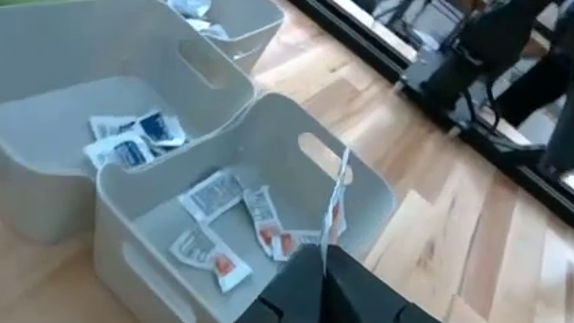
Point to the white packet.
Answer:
[326,235]

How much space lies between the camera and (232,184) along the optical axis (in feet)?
1.223

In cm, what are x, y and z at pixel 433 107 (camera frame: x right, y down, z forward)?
(21.8, -7.9, 66.2)

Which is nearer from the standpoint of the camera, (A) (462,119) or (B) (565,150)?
(B) (565,150)

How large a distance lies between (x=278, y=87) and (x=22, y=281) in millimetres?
355

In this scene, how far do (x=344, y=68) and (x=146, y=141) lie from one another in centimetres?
37.6

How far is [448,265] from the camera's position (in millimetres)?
448

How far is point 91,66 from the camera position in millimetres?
378

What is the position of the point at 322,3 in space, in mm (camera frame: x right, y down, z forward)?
(59, -262, 750)

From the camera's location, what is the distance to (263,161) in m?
0.392

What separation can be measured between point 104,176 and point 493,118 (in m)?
0.641

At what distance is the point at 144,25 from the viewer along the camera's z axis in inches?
15.29

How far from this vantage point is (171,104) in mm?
412

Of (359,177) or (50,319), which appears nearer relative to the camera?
(50,319)

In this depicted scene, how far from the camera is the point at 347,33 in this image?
2.314ft

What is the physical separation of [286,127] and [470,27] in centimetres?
36.8

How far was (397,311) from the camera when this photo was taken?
0.227 feet
